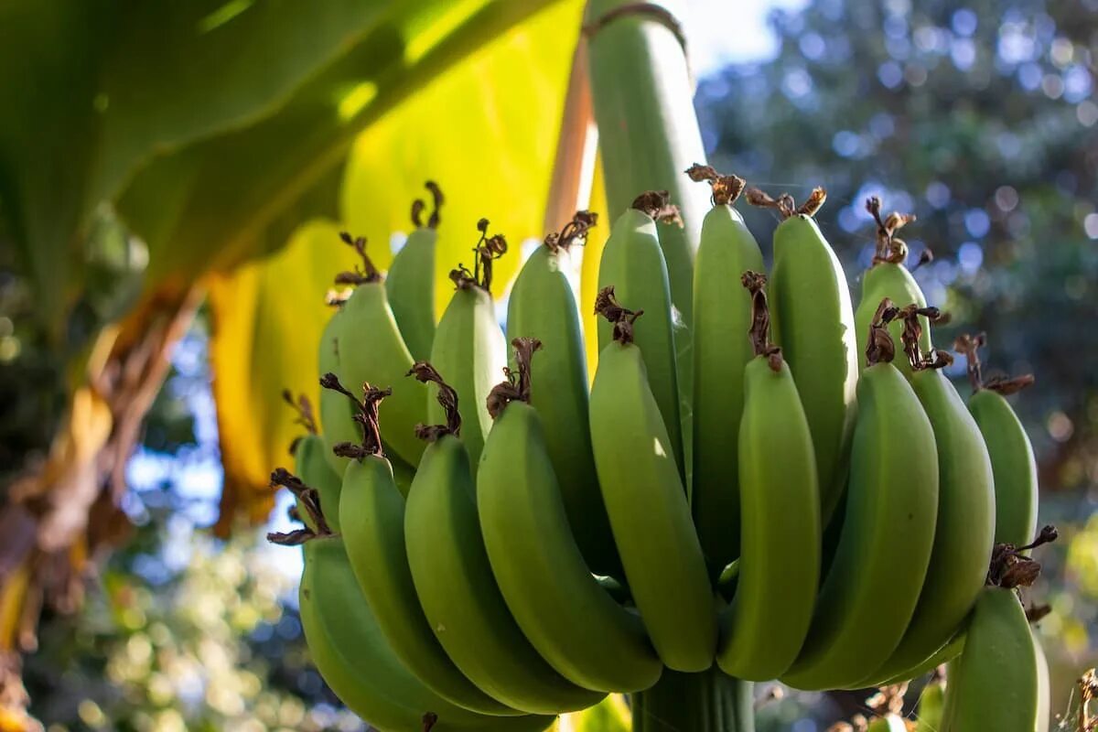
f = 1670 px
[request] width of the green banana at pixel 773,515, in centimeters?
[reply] 3.2 cm
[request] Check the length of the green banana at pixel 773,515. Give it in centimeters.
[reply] 16.1 cm
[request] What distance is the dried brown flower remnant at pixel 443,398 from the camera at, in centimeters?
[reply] 72.0 cm
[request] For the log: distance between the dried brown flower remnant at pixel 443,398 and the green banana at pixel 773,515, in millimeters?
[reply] 152 mm
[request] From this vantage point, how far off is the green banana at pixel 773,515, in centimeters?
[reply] 66.9 cm
